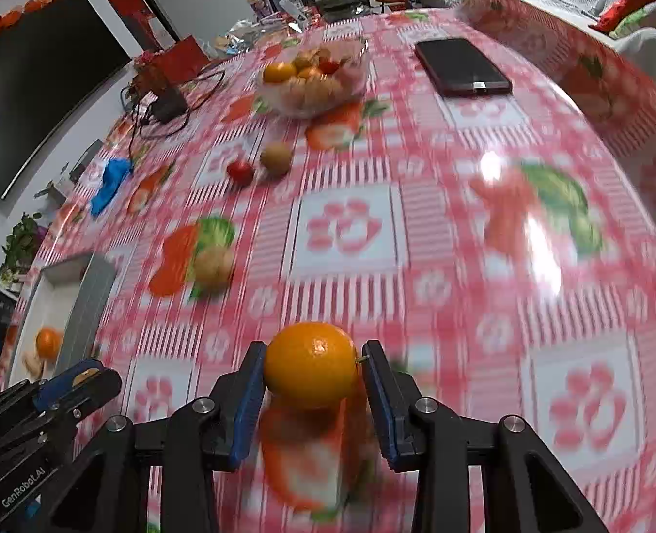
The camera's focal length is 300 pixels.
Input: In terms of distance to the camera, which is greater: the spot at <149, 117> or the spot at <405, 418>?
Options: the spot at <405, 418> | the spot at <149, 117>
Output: the spot at <149, 117>
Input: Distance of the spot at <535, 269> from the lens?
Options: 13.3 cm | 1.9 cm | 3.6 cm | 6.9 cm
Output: 13.3 cm
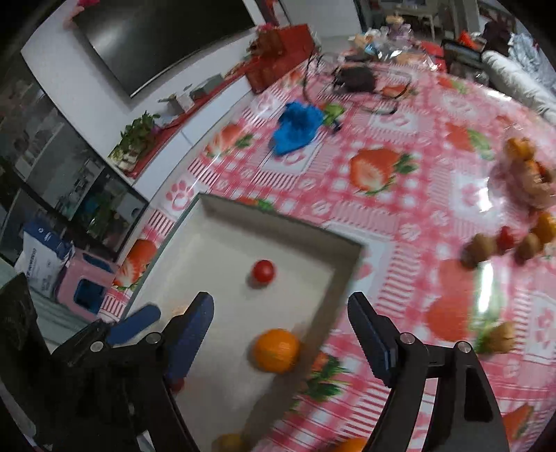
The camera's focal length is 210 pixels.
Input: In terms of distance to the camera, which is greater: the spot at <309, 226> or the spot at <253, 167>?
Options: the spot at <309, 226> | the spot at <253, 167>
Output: the spot at <253, 167>
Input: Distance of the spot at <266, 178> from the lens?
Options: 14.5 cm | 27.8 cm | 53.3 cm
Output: 27.8 cm
